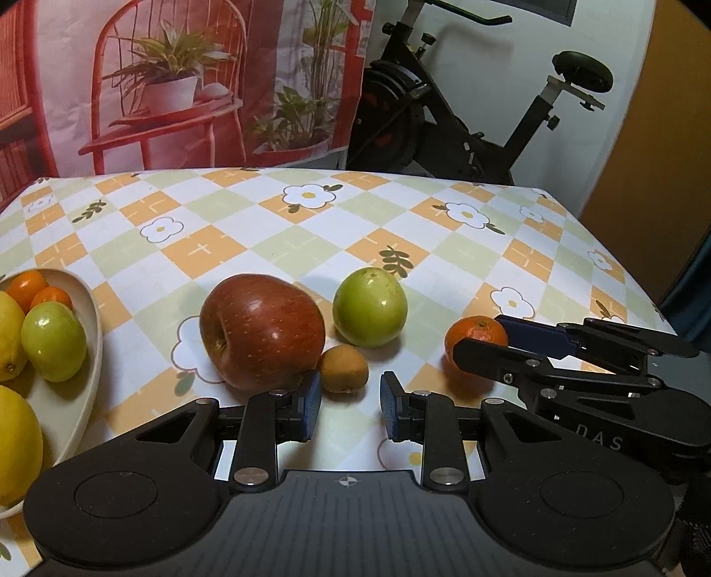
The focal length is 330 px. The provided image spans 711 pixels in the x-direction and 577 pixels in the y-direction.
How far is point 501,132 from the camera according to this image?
1.120 metres

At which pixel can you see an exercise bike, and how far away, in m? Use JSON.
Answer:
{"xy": [463, 132], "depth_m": 0.874}

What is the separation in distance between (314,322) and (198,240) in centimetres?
16.3

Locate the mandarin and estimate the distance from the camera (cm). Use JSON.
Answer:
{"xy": [477, 334], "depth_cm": 17.7}

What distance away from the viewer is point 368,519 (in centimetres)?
4.9

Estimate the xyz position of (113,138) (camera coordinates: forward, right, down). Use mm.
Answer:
(542, -529, -366)

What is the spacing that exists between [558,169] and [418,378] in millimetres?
1310

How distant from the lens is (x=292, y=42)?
0.736 meters

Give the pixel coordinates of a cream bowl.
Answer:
(67, 414)

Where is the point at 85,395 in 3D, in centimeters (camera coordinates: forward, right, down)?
(14.3, -15.4, 5.6)

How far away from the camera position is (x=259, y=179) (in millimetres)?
353

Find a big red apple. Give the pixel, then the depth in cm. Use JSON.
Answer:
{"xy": [262, 331], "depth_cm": 14.4}

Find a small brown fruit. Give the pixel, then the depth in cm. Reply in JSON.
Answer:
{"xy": [344, 369], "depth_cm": 17.0}

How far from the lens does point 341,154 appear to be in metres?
1.218

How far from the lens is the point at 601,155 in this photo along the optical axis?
0.902m

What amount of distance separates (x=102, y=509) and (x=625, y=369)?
0.224m

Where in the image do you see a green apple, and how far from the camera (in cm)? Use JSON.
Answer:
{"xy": [369, 306], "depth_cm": 18.5}

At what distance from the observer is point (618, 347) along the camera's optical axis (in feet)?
0.458

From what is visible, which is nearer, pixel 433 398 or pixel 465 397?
pixel 433 398

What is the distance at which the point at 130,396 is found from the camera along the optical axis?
0.515ft

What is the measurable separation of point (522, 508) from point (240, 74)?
3.159ft

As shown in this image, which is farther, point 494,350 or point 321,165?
point 321,165

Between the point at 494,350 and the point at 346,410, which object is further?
the point at 346,410
